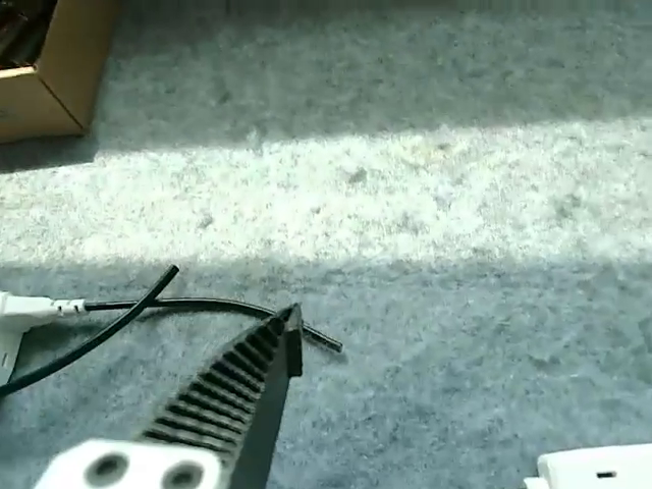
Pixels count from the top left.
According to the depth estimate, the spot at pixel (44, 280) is 24 centimeters from the camera.
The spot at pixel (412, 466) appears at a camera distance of 19 centimeters.
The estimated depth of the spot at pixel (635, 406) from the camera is 19 centimeters.
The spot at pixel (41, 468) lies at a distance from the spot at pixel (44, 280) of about 9 centimeters.
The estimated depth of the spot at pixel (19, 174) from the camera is 28 centimeters.
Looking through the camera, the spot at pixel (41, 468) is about 20 centimeters away.
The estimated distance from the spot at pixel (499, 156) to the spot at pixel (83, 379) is 24 centimeters.
